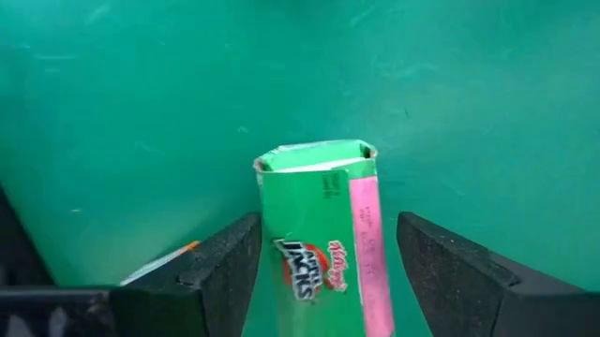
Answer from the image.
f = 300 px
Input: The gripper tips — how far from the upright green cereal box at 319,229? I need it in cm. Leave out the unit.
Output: 1.0
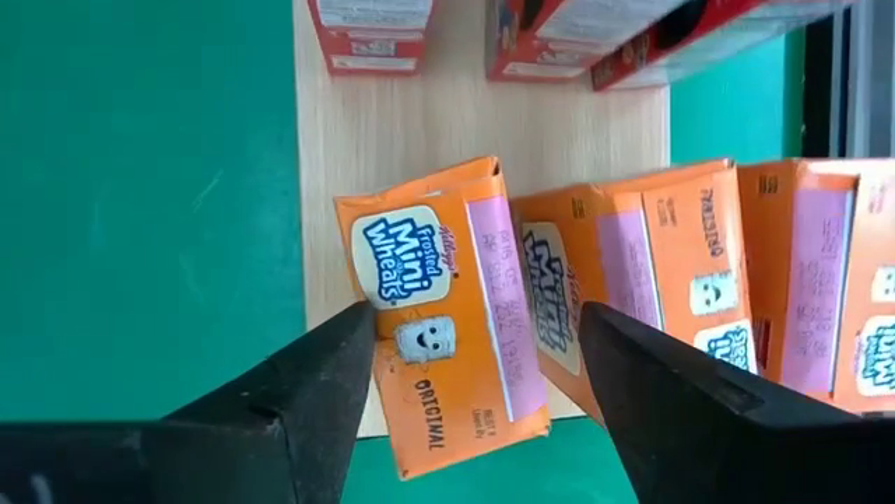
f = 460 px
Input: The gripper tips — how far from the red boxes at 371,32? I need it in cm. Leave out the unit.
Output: 12.1
